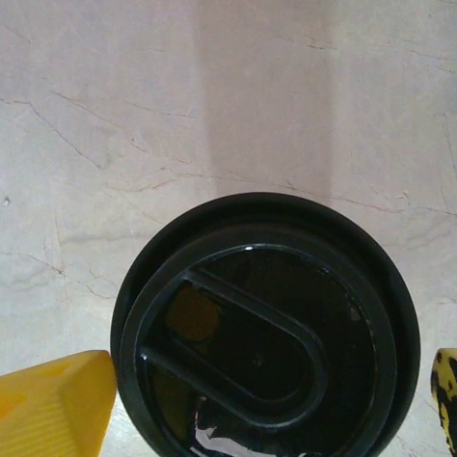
<question>how far r the fingers from the black lid at 265,334
In cm, please. Round it.</question>
<answer>1 cm</answer>
